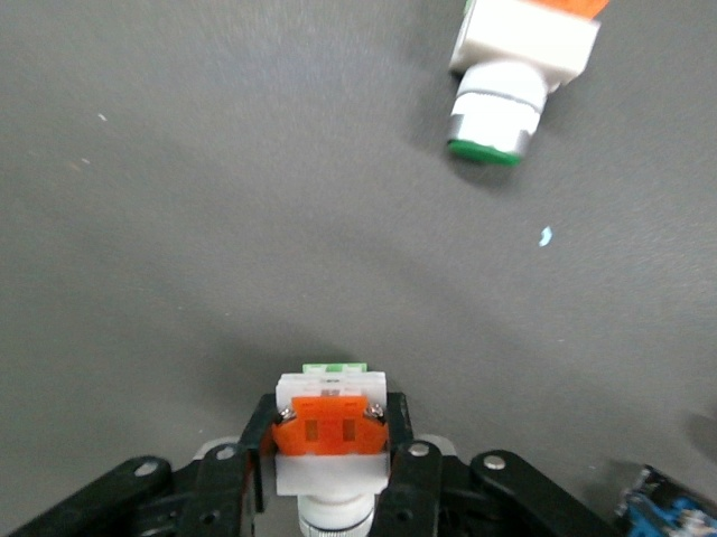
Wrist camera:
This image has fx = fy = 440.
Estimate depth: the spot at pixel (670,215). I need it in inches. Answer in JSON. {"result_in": 6}
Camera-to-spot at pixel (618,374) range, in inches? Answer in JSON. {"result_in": 7}
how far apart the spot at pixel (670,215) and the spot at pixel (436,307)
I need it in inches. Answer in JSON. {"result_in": 4}
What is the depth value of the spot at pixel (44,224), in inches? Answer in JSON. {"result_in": 6}
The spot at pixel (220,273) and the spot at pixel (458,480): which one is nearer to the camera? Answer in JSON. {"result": "spot at pixel (458,480)"}
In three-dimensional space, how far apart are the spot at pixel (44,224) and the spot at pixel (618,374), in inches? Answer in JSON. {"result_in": 9}
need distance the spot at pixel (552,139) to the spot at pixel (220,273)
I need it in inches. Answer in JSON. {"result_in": 5}
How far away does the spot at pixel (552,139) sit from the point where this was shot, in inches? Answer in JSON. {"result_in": 6}
